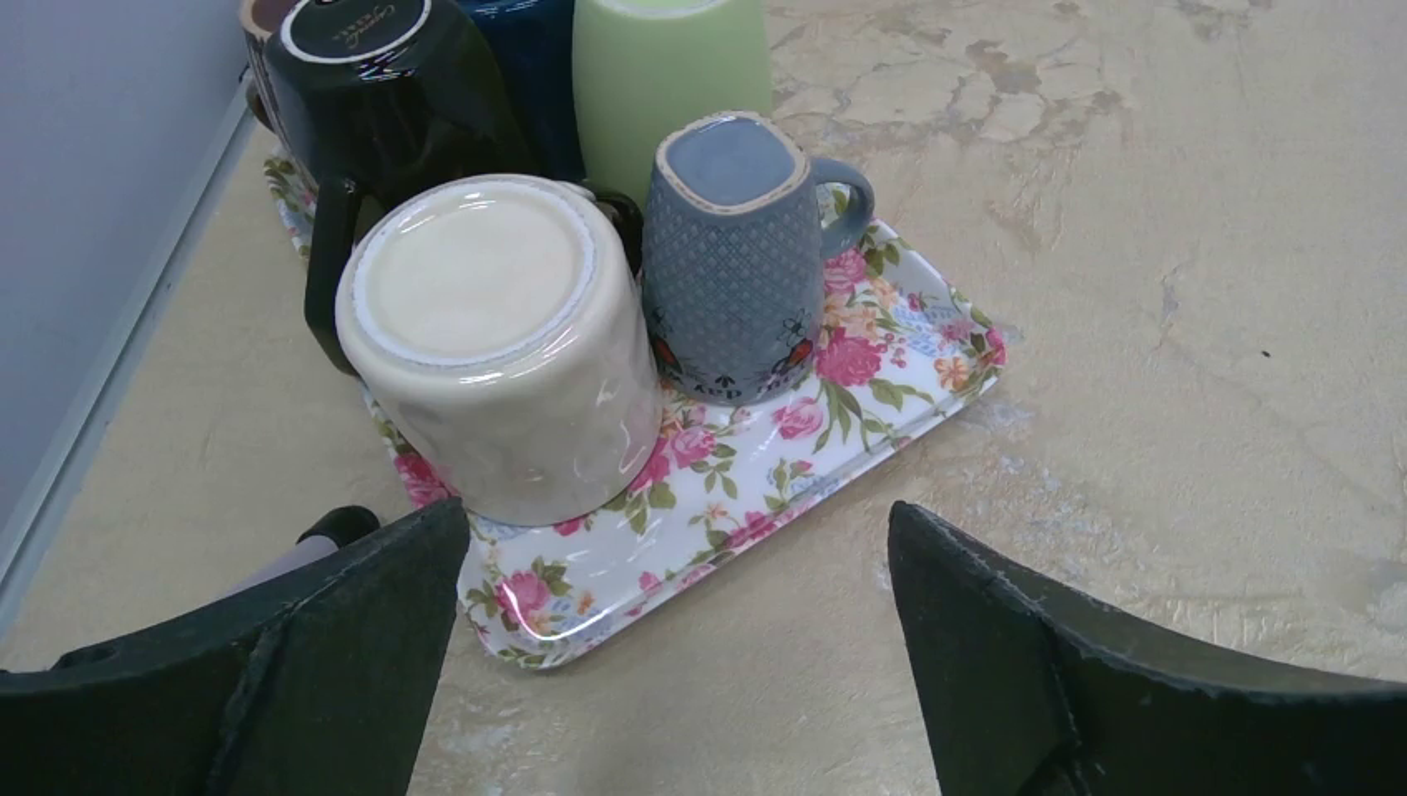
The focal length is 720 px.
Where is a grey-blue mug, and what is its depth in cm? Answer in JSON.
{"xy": [732, 266], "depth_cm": 21.6}
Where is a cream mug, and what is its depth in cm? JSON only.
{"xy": [500, 349], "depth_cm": 18.1}
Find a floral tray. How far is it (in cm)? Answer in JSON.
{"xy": [895, 372], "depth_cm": 27.6}
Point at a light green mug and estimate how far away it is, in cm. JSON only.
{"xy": [666, 67], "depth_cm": 24.0}
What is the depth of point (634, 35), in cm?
23.5
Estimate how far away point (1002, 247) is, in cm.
31.0
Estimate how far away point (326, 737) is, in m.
0.094
